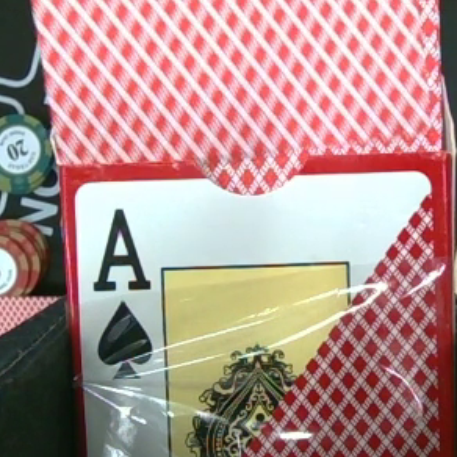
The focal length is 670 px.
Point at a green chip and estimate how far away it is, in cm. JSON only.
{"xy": [14, 151], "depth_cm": 36.8}
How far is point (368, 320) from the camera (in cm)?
10.8
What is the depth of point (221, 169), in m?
0.109
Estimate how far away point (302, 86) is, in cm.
11.1
